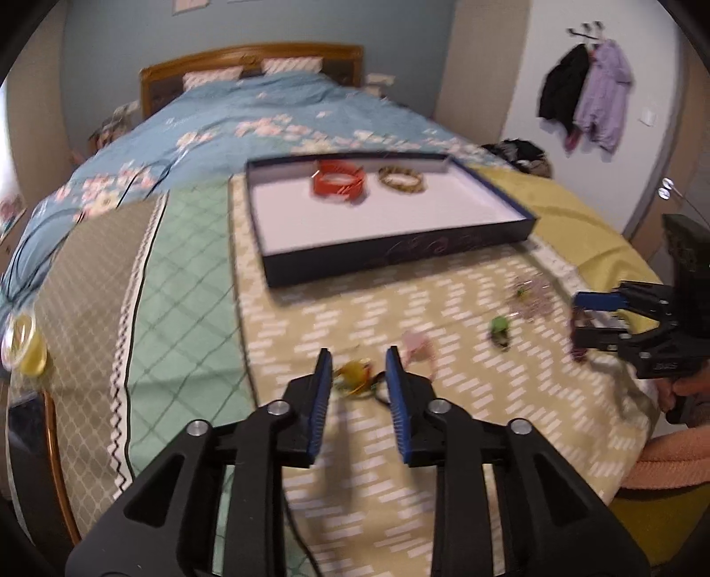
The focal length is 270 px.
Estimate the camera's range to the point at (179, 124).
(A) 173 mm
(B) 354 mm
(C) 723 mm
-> (C)
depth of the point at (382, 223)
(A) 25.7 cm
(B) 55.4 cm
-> (A)
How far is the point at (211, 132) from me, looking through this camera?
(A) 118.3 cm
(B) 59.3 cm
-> (B)
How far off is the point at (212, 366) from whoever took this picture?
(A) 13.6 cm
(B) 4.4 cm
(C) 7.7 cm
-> (A)
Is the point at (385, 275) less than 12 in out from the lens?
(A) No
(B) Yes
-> (B)
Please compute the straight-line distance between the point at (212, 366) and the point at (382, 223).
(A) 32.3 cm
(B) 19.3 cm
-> (B)
